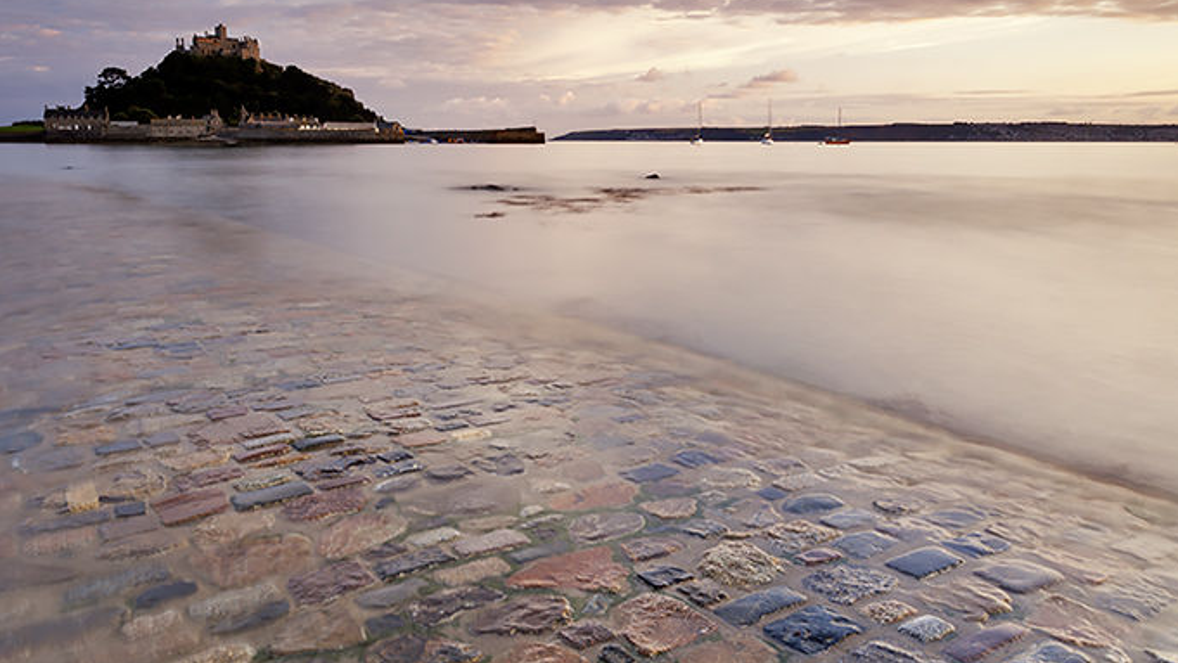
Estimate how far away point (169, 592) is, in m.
3.077
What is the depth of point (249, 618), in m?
2.896
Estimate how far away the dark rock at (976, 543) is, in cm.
361.7
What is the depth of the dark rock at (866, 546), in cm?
355.9
